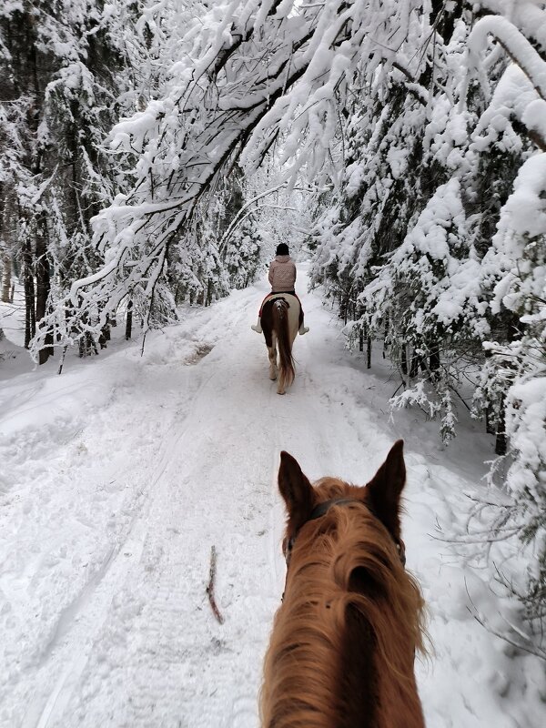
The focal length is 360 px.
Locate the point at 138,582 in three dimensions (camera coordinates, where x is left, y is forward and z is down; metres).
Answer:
(1.06, 2.86, 1.73)

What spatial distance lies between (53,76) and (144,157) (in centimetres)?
508

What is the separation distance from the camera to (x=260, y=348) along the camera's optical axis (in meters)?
10.2

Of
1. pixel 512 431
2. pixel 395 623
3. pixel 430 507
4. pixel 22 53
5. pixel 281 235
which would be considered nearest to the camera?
pixel 395 623

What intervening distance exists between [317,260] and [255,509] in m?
7.00

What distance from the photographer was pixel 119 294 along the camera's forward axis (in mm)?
6004

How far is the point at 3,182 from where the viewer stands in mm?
7527

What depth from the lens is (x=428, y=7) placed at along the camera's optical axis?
104 inches

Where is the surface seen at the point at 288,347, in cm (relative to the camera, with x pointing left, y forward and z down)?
(-30, 685, -32)

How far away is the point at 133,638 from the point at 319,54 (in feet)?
14.2

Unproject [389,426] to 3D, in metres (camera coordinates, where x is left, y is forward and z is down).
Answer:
(-1.75, 5.47, 0.94)

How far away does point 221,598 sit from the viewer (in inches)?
110

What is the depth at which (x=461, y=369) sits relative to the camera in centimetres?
472

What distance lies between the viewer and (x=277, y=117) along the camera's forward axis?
298 cm

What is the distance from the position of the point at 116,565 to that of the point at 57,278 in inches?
278

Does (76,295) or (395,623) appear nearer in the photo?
(395,623)

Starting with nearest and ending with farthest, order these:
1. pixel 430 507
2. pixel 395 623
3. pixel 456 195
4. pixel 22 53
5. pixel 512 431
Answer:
pixel 395 623, pixel 512 431, pixel 430 507, pixel 456 195, pixel 22 53

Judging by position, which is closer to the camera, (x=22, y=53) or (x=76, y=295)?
(x=76, y=295)

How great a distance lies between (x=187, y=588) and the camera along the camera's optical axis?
9.38 ft

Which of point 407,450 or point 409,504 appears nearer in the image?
point 409,504

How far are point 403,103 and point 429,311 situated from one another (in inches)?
152

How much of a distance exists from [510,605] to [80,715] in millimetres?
2751

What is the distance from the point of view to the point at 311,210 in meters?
15.2
